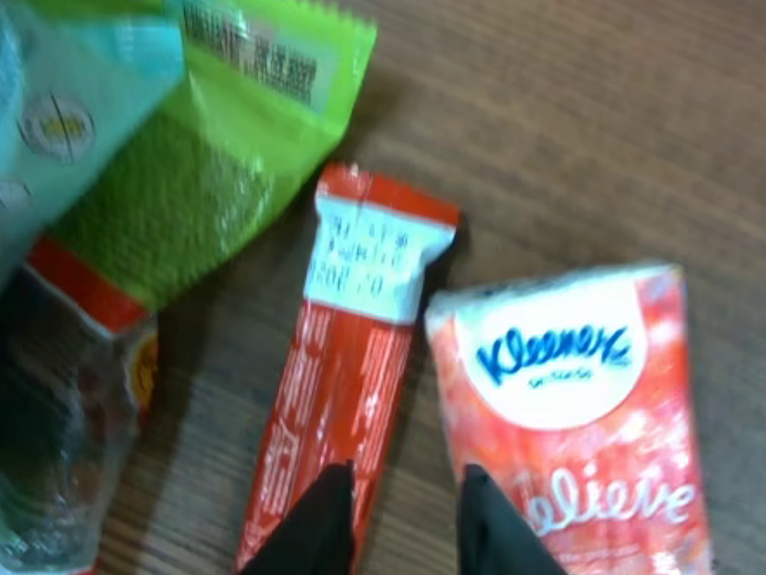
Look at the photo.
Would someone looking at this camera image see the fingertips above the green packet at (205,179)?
no

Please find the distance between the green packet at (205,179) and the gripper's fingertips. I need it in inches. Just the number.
3.2

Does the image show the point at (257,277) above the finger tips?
yes

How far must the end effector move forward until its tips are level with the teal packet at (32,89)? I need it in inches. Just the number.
1.4

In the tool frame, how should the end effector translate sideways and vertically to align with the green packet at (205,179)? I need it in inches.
1.8 to the left / 1.6 up

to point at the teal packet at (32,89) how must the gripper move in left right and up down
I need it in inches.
2.7 to the left / 2.4 up

